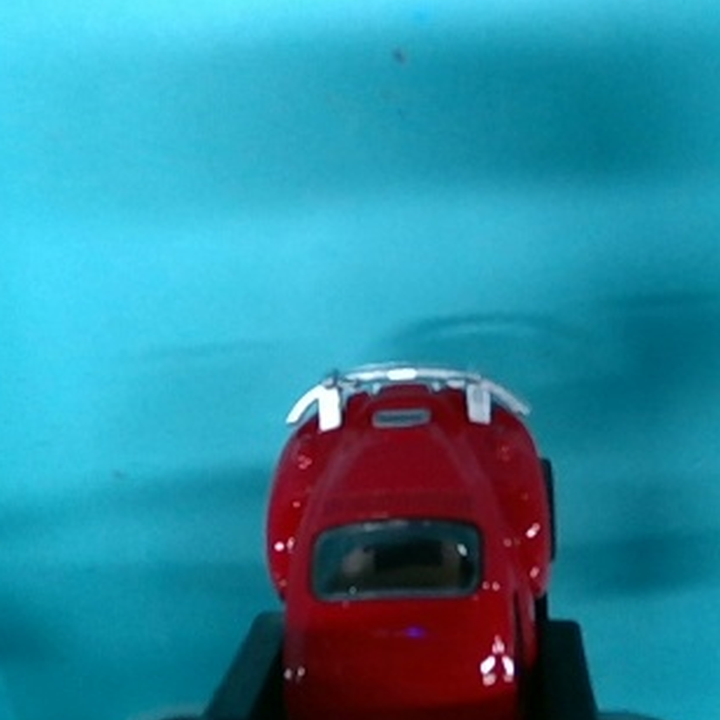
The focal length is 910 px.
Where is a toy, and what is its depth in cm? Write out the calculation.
Position in the image: (411, 519)
Endpoints: (284, 633), (535, 633)
Apparent size = 535 - 284 = 251 px
Real size ≈ 3.7 cm
Distance from the camera = focal length × real size / apparent size = 910 × 3.7 / 251 = 13.4 cm
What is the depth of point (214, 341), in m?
0.186
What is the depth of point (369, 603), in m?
0.128
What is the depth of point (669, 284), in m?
0.186
